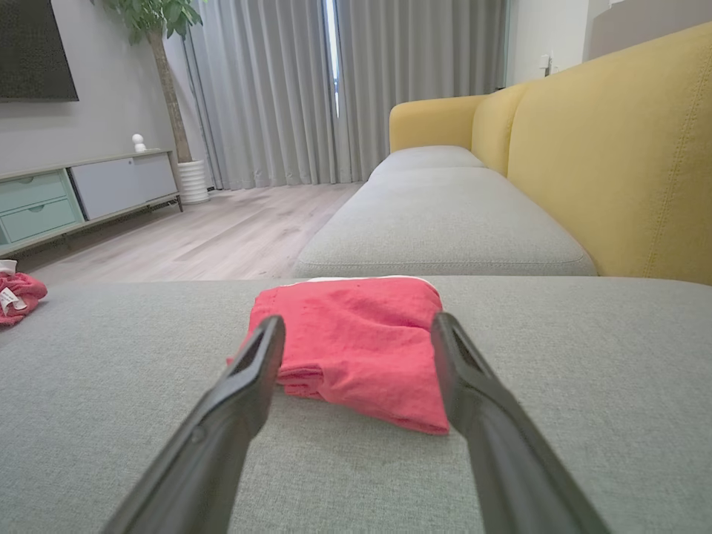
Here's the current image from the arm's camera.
Seen from the camera, pixel (225, 429) lies at a depth of 0.068 m.
Seen from the camera, pixel (583, 434) lies at a depth of 0.218 m.
Seen from the camera, pixel (695, 442) lies at a depth of 0.207 m.
Seen from the camera, pixel (132, 33) lies at a depth of 2.984 m.
Seen from the camera, pixel (511, 348) lies at a depth of 0.304 m.
